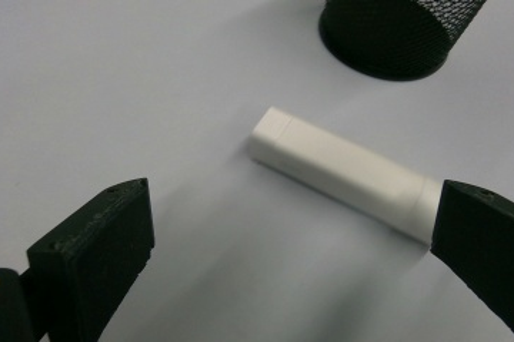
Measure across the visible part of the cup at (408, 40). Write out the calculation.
Real span ≈ 7.3 cm
Edges: (323, 40), (456, 40)
Span in pixels = 456 - 323 = 133 px
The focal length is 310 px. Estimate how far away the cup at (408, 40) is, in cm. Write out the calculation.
Distance = focal length × real span / span in pixels = 310 × 7.3 / 133 = 17.0 cm
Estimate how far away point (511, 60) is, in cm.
19.7
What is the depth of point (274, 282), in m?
0.12
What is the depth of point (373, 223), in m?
0.14
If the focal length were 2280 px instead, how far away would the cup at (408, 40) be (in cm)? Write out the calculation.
Distance = focal length × real span / span in pixels = 2280 × 7.3 / 133 = 125.1 cm
